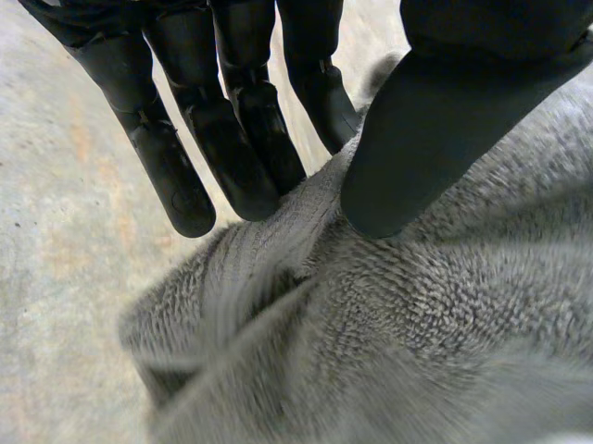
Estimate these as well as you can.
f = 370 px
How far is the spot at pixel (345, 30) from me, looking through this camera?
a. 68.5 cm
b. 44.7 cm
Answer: a. 68.5 cm
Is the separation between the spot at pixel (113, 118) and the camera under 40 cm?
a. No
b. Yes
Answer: a. No
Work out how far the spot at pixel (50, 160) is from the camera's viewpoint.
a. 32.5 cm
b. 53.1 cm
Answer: b. 53.1 cm
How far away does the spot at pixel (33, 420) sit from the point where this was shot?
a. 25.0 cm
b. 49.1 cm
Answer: b. 49.1 cm
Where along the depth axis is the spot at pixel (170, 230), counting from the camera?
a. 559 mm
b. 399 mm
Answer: a. 559 mm
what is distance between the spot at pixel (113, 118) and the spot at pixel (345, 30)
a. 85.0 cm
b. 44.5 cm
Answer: b. 44.5 cm
